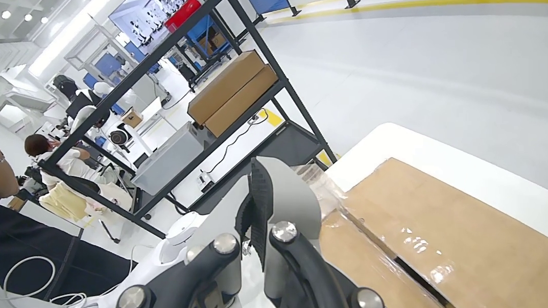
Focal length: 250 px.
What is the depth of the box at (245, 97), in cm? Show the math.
Actual size ≈ 29.2 cm
Opposite edges: (210, 131), (273, 71)
Apparent size = sqrt((273 - 210)^2 + (131 - 71)^2) = 87 px
Distance from the camera = focal length * actual size / apparent size = 250 * 29.2 / 87 = 83.9 cm
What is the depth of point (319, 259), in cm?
7.5
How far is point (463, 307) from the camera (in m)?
0.23
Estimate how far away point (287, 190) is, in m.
0.10
